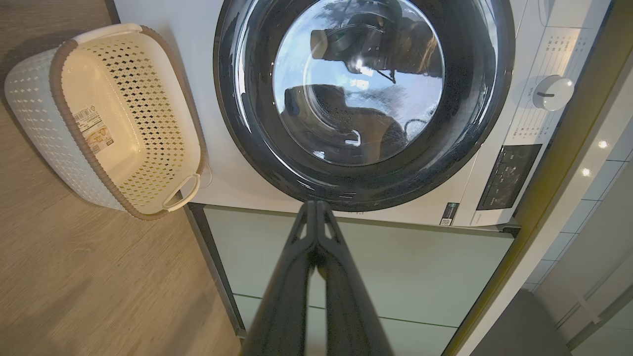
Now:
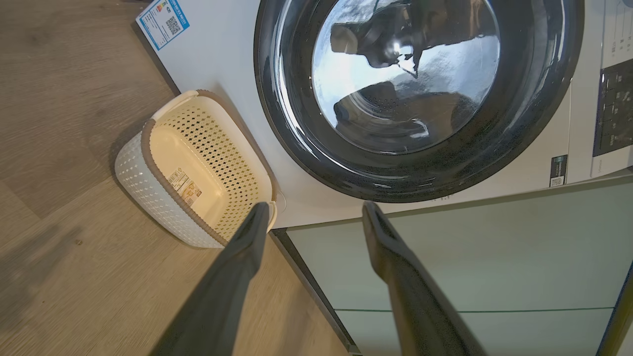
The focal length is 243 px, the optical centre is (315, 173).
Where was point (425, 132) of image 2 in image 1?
[360, 151]
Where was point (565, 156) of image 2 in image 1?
[457, 204]
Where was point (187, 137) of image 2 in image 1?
[112, 73]
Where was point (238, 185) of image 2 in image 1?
[161, 145]
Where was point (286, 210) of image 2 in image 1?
[209, 187]
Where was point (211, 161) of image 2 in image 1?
[136, 110]
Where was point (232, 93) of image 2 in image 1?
[183, 45]
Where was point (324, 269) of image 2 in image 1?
[231, 252]
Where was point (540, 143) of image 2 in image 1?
[446, 187]
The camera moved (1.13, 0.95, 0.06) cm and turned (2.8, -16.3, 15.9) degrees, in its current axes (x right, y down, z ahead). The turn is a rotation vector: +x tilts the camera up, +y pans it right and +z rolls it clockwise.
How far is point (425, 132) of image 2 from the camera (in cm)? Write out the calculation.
In image 1: (360, 151)
Lens distortion: small
With the camera's turn undone = (360, 151) rotated by (-2.8, 16.3, -15.9) degrees = (429, 139)
Parallax in y = 139 - 132 = 7 px, too small to triangulate
Estimated depth ≈ 43.5 cm
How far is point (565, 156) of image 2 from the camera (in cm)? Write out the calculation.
In image 1: (457, 204)
Lens distortion: too large to triangulate
Estimated depth ≈ 39.7 cm
